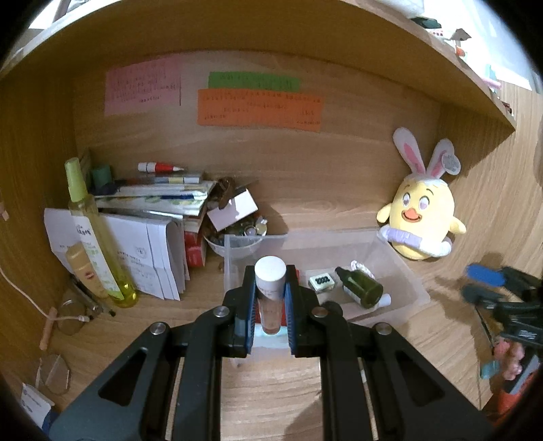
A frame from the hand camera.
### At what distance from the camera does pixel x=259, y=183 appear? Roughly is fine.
37 cm

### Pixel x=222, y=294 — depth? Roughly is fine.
29 cm

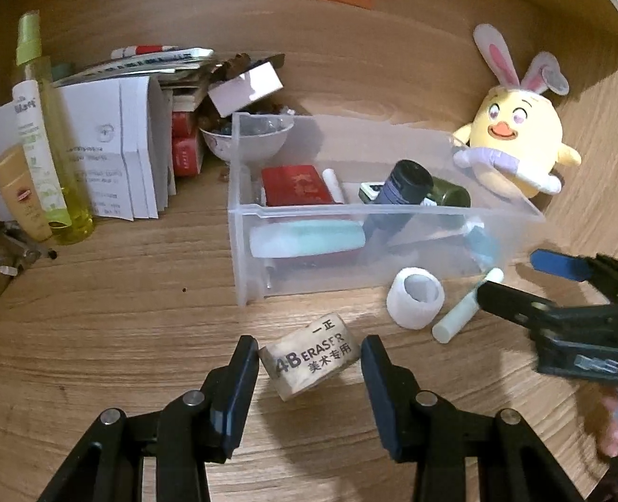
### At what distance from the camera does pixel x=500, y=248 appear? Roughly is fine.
21 cm

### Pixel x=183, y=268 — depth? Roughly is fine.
20 cm

